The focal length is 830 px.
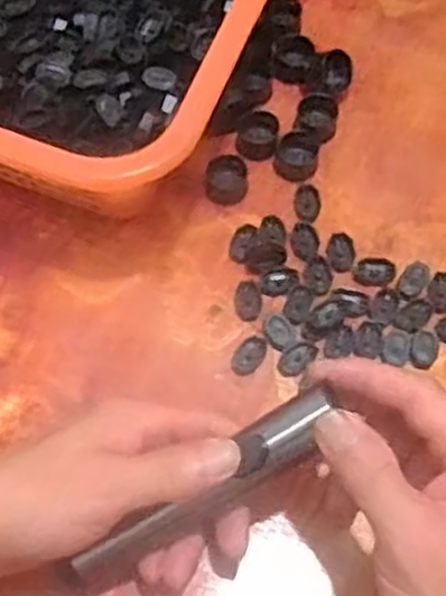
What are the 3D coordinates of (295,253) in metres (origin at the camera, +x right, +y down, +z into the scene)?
(0.040, -0.024, 0.473)

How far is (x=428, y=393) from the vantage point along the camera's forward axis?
1.147 ft

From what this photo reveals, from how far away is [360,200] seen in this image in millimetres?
494

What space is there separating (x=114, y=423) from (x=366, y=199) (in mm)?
225

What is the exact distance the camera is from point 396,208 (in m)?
0.493

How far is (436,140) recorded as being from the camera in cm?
51.7

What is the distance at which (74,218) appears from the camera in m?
0.481

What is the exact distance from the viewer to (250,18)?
443 millimetres

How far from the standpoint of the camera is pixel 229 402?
438 mm

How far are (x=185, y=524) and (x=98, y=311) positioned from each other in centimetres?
14.4

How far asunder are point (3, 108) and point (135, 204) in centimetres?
9.4

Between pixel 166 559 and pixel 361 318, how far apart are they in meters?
0.170

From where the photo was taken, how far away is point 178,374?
1.457 ft

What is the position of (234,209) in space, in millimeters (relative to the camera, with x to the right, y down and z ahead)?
(6, -51, 488)

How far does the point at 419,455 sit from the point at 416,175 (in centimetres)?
19.5

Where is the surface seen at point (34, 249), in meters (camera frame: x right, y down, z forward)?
(-0.111, -0.028, 0.478)

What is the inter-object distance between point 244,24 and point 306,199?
0.343ft

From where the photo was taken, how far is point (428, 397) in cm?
34.9
